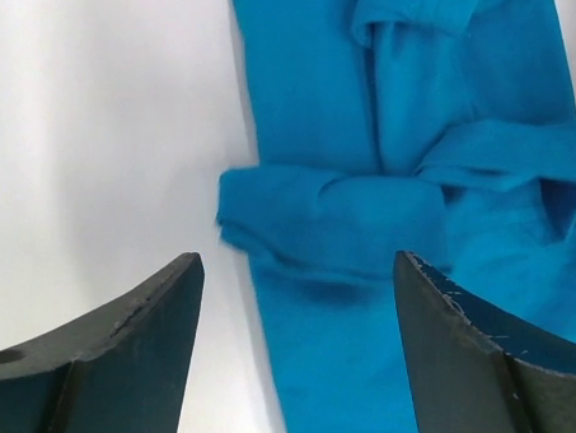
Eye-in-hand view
The spot at pixel (249, 177) and the spot at pixel (514, 35) differ in depth, and the closer of them is the spot at pixel (249, 177).
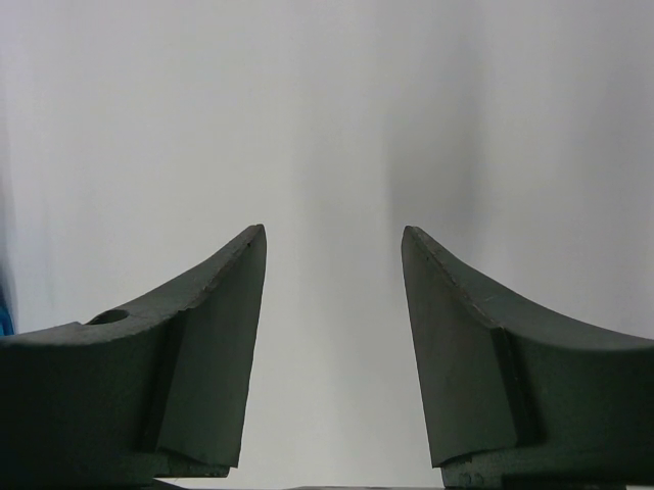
The spot at pixel (454, 334) and the spot at pixel (185, 213) differ in depth, and the closer of them is the spot at pixel (454, 334).
